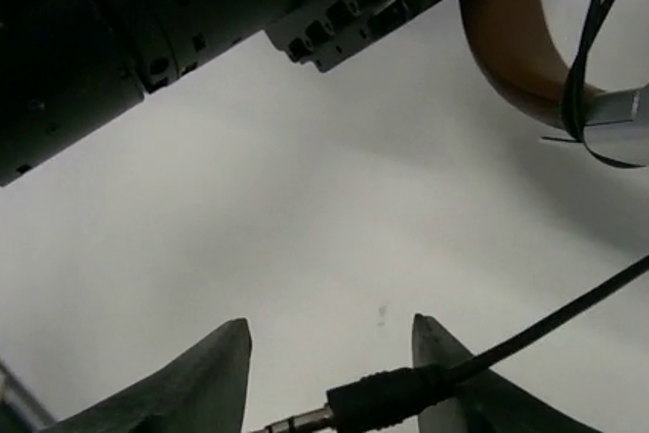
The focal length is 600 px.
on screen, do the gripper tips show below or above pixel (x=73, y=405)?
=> above
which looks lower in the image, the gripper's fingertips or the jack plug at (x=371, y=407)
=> the jack plug at (x=371, y=407)
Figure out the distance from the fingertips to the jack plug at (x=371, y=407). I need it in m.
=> 0.039 m
